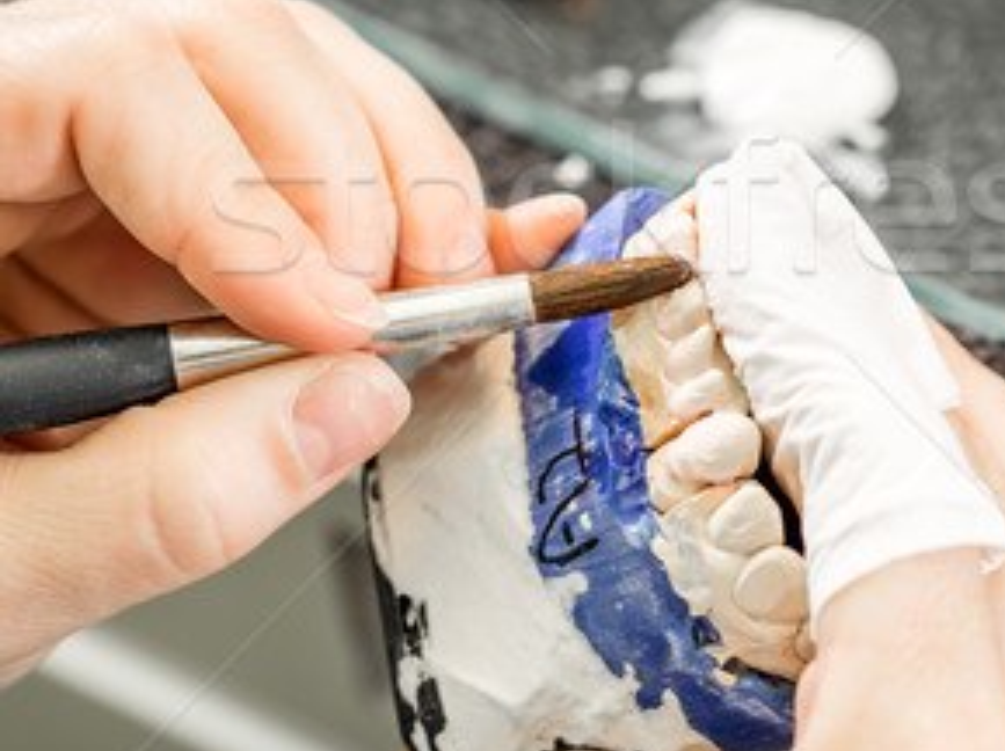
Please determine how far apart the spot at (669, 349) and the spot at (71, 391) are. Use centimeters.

6

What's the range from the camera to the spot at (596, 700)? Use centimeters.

35

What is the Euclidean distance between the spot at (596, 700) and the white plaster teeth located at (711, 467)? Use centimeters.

3

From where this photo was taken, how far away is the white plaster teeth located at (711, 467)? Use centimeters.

35

